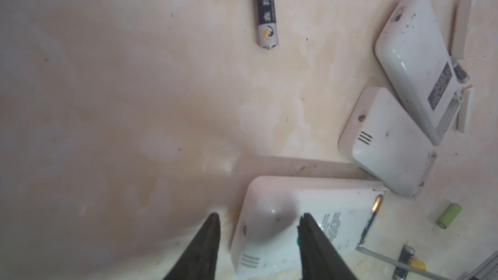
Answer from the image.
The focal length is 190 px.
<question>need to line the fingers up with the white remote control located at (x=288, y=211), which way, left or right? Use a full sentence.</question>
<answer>To reach the white remote control located at (x=288, y=211), the hand has to go right.</answer>
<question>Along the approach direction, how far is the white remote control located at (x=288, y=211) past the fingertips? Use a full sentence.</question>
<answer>Projected onto the approach axis, the distance from the fingertips to the white remote control located at (x=288, y=211) comes to 5 millimetres.</answer>
